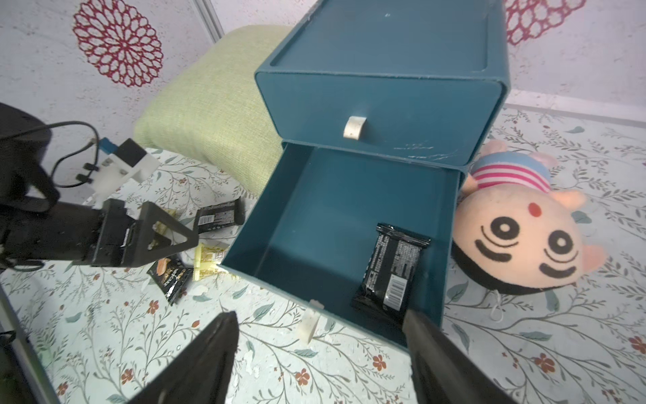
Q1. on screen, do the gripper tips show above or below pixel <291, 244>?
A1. below

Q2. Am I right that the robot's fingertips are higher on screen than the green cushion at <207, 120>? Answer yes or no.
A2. no

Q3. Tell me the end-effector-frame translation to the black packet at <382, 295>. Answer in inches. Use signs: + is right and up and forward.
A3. (+2.2, -3.2, +3.5)

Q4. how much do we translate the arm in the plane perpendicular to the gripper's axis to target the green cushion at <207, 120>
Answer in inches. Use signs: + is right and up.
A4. (-7.3, +1.2)

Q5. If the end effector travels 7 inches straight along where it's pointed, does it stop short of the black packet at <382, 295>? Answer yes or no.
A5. no

